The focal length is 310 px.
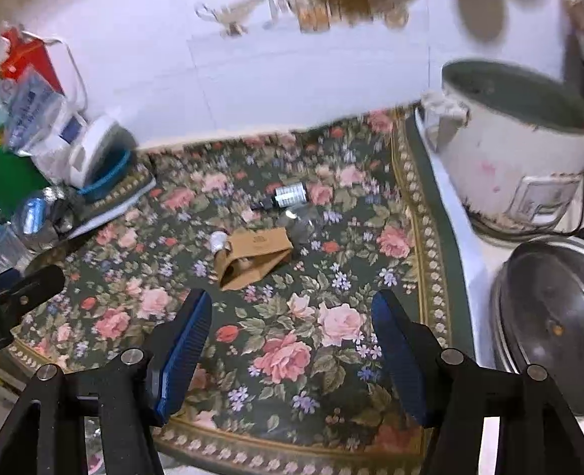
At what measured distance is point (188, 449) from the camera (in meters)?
0.26

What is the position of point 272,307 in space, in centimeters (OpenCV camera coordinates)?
(-2.3, 8.7, 37.2)

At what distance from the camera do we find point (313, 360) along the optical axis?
12.47 inches

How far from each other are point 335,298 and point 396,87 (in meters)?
0.38

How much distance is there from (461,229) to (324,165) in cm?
28.2

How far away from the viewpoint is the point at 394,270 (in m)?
0.38

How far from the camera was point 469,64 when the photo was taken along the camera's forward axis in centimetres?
35.3

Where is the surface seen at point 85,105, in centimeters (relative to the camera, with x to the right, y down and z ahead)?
(-52.4, -32.7, 59.8)

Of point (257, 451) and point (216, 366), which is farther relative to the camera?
point (216, 366)

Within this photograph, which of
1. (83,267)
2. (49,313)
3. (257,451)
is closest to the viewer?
(257,451)

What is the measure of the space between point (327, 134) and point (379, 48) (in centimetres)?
19.6

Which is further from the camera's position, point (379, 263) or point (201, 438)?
point (379, 263)

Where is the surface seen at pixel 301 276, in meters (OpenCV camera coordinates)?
(0.012, 0.050, 0.396)

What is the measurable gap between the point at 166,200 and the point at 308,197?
27.9cm

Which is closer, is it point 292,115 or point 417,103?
point 417,103

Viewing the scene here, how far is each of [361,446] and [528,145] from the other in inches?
13.96

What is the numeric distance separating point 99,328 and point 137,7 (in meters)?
0.58

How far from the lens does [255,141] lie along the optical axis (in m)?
0.60

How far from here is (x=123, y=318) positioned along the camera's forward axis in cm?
38.9

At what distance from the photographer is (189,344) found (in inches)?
3.57

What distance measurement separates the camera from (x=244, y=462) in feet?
0.81

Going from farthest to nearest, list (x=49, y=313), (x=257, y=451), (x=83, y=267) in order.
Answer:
(x=83, y=267) > (x=49, y=313) > (x=257, y=451)

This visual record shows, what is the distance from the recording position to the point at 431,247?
0.39 meters
